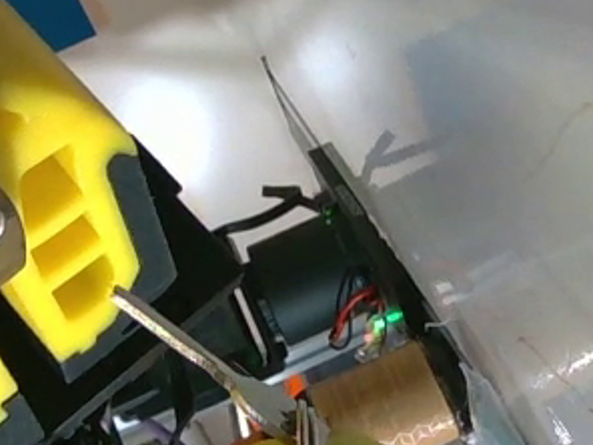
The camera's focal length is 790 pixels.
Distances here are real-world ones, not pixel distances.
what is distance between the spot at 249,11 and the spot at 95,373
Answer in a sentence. The straight-line distance between the spot at 249,11 and the spot at 95,373 is 20.9 inches.
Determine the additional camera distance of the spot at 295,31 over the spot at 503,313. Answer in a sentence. The spot at 295,31 is farther from the camera than the spot at 503,313 by 7.1 inches.
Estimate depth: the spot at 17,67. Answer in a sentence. From the lens, the spot at 17,67 is about 3.8 inches away.
